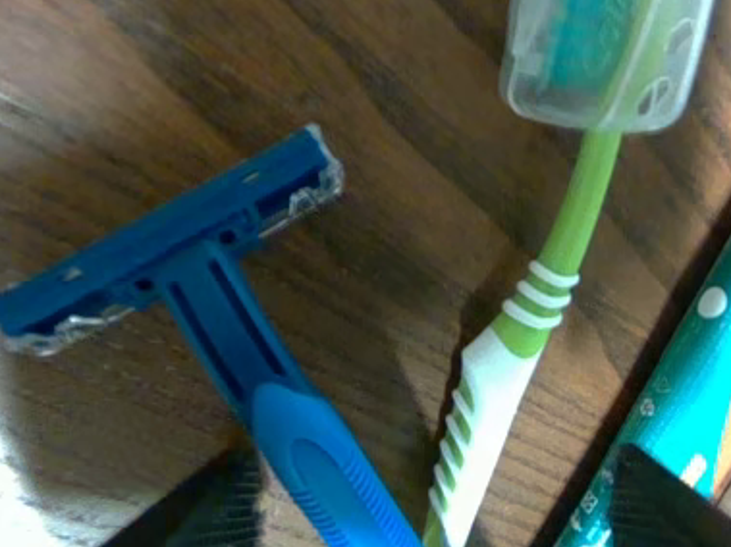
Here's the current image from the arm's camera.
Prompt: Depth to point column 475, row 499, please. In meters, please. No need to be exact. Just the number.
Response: 0.10

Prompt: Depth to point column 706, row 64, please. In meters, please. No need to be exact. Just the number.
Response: 0.10

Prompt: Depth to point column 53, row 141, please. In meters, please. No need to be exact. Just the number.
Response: 0.08

